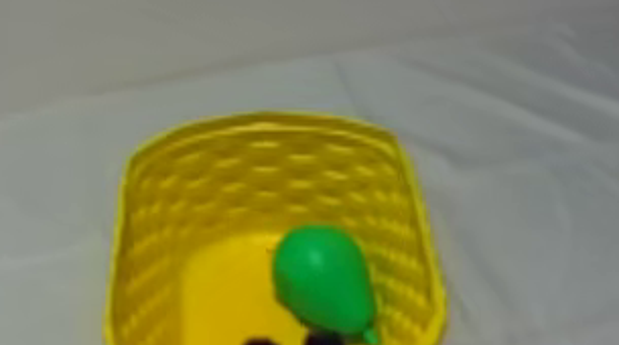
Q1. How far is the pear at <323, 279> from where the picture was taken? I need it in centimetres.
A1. It's about 50.0 centimetres away.

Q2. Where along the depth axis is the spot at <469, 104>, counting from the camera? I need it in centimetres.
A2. Somewhere near 69.0 centimetres.

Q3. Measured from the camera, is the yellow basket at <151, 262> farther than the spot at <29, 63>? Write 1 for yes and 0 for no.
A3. 0

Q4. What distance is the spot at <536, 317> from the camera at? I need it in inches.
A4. The spot at <536, 317> sits about 20.3 inches away.

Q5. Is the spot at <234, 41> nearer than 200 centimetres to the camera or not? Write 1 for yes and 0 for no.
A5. 1

